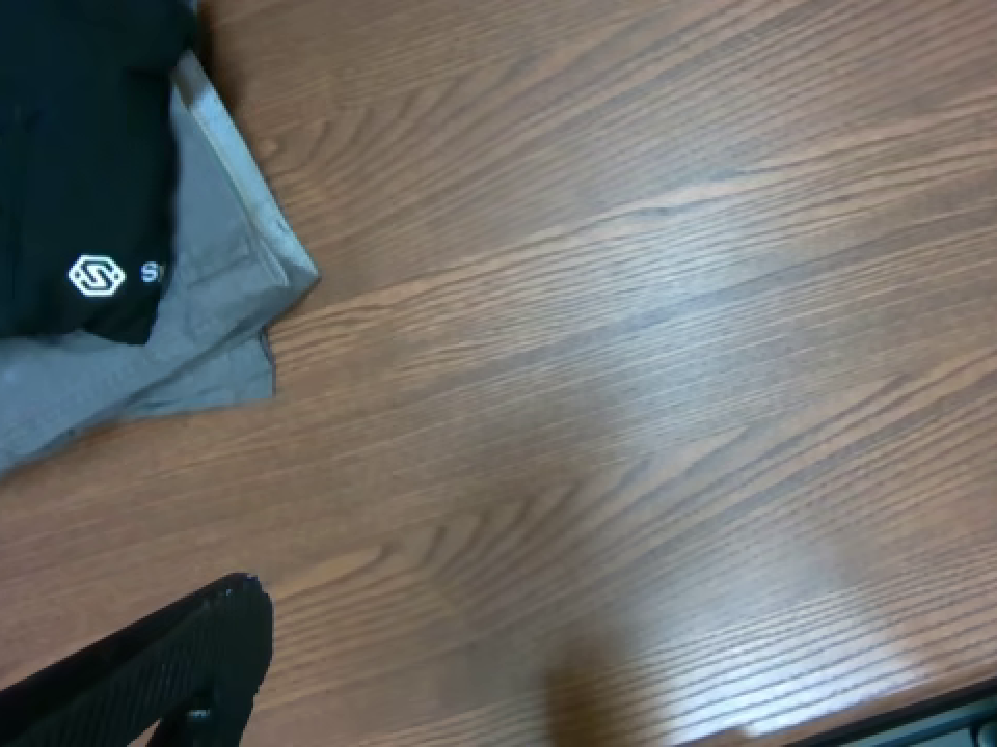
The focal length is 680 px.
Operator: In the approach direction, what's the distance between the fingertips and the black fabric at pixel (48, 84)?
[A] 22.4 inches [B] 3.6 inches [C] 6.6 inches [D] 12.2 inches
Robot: D
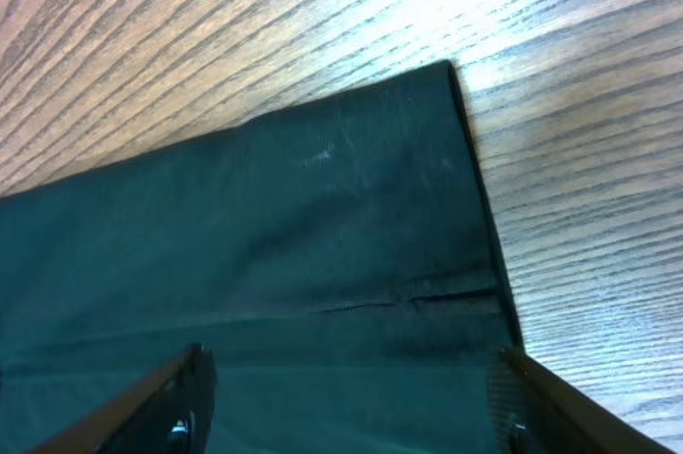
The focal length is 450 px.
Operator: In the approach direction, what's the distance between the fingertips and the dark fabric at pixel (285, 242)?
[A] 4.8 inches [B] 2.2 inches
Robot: A
